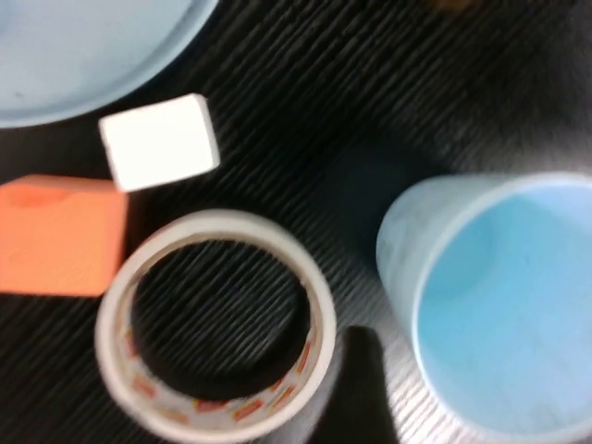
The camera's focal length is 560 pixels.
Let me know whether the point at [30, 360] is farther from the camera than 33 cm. no
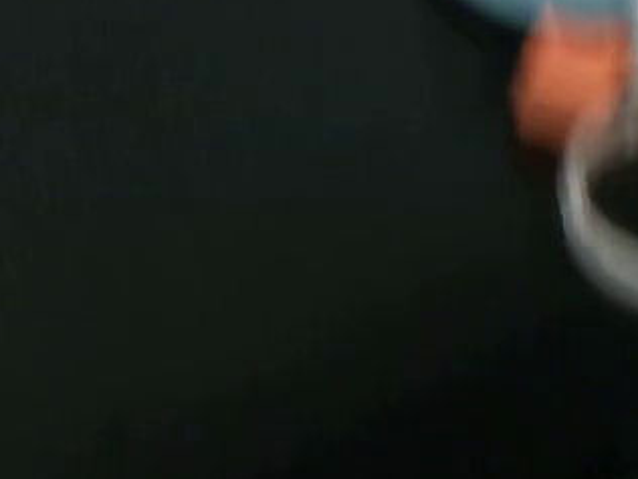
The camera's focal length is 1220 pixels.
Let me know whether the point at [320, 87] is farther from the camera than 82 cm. no
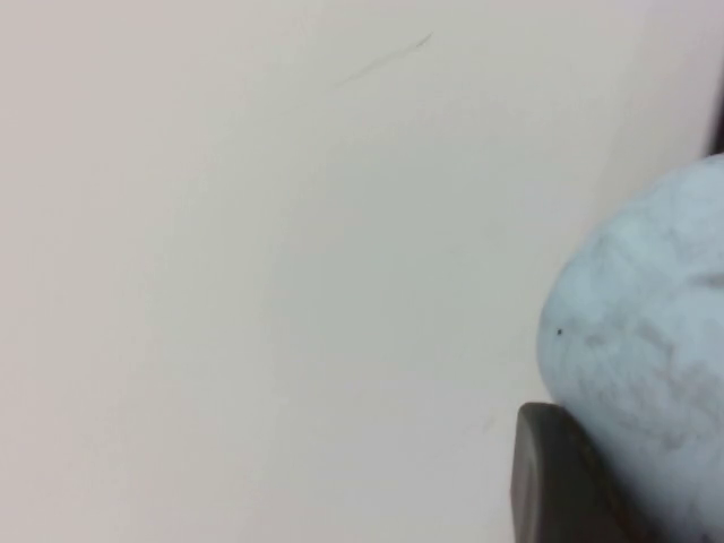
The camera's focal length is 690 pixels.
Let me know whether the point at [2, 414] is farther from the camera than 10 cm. yes
